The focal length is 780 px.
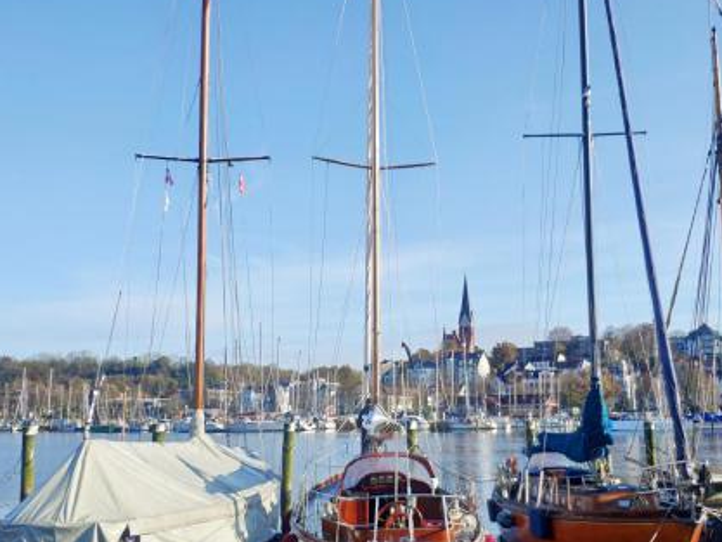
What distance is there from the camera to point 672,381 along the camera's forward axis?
61.8 feet

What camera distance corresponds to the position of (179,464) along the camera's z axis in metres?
18.3

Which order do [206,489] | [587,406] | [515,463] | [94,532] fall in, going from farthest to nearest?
[515,463] > [587,406] > [206,489] > [94,532]

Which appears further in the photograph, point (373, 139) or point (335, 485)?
point (373, 139)

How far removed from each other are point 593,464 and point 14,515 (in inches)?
562

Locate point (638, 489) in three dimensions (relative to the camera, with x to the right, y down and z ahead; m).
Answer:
(6.59, 5.20, 17.96)

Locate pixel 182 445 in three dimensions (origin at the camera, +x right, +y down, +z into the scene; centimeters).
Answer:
(-455, 450, 2027)

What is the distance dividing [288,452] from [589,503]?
12.2 m

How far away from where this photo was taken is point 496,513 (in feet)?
78.0

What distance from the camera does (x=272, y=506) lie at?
20623 millimetres

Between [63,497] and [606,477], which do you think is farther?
[606,477]

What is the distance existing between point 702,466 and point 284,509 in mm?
13725

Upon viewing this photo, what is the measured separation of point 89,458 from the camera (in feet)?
50.1

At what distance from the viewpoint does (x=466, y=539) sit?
15.3 metres

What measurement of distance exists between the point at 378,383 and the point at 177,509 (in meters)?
10.7

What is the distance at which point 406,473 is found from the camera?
18.0 metres

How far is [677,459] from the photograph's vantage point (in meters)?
17.8

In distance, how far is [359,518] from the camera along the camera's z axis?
698 inches

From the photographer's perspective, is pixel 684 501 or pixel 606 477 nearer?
pixel 684 501

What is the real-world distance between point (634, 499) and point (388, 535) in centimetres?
573

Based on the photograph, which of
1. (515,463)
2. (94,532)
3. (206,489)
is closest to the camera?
(94,532)

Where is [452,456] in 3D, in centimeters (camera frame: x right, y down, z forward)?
(795, 1605, 6661)

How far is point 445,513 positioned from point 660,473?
1012 centimetres
